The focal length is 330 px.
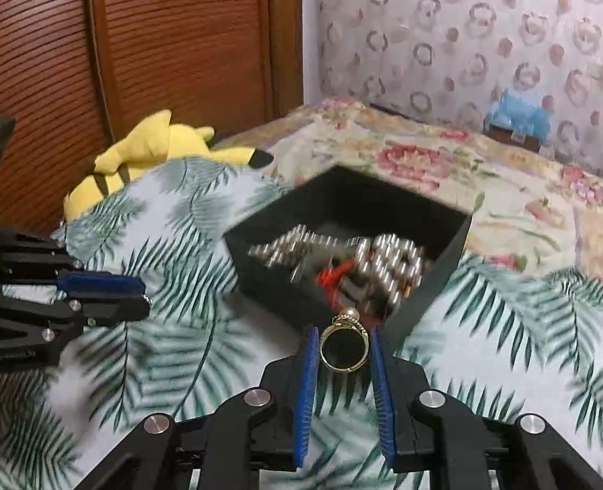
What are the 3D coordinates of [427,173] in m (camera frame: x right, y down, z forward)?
(0.391, -0.229, 0.968)

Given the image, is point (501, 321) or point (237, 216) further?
point (237, 216)

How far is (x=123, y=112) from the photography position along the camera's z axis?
33.38 inches

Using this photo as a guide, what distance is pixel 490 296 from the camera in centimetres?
22.6

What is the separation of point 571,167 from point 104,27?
1707 mm

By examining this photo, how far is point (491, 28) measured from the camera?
1323 mm

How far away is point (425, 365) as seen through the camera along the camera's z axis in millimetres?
192

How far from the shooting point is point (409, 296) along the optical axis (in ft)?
0.545

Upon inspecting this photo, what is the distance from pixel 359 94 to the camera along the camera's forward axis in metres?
2.089

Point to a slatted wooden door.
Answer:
[78,27]

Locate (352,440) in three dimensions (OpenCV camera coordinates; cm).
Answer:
(2.6, 11.0, 16.2)

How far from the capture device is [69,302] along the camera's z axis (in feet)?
0.491

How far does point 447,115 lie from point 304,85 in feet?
3.586

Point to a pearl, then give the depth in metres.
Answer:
(343, 348), 0.127 metres

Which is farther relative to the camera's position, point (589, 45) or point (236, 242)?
point (589, 45)

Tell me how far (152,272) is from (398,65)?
80.47 inches

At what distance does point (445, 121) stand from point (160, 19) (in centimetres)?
170.4

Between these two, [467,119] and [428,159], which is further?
[467,119]

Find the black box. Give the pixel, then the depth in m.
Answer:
(292,289), 0.187 m

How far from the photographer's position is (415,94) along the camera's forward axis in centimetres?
184.7
